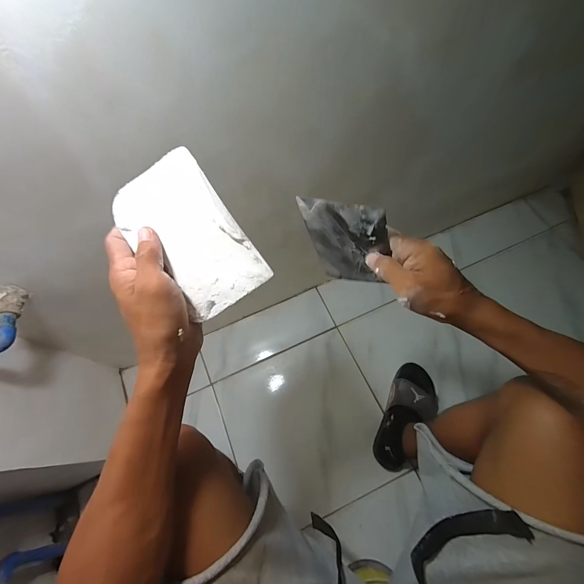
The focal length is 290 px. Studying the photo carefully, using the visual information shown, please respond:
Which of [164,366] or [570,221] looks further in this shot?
[570,221]

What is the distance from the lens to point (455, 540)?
369 mm

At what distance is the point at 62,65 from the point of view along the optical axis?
0.920 feet

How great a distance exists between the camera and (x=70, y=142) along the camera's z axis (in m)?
0.332

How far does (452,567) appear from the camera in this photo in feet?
1.153

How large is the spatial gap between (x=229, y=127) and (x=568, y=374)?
1.637 feet

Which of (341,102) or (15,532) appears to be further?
(15,532)

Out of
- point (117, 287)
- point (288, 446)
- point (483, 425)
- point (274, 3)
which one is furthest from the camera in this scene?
point (288, 446)

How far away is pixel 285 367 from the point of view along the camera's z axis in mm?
832

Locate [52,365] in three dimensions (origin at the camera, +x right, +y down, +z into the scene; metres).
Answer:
(-0.488, 0.150, 0.586)

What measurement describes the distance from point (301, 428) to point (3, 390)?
60.9cm

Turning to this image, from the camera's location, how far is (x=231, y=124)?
429 millimetres

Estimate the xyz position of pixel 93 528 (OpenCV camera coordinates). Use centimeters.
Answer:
(-15.9, 18.9, 23.0)

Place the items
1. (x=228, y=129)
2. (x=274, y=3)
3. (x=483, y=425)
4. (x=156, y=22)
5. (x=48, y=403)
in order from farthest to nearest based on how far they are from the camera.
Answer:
(x=48, y=403)
(x=228, y=129)
(x=483, y=425)
(x=274, y=3)
(x=156, y=22)

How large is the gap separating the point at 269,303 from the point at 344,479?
19.42 inches

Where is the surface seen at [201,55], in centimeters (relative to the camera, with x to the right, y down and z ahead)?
(-10.9, -28.5, 34.7)

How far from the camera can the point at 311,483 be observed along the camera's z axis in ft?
2.287

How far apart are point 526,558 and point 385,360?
0.526 m

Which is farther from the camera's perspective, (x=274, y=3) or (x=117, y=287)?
(x=274, y=3)

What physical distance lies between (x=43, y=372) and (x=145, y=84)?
21.75 inches

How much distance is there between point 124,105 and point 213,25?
0.460ft

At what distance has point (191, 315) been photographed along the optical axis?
0.272m

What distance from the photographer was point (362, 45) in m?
0.401
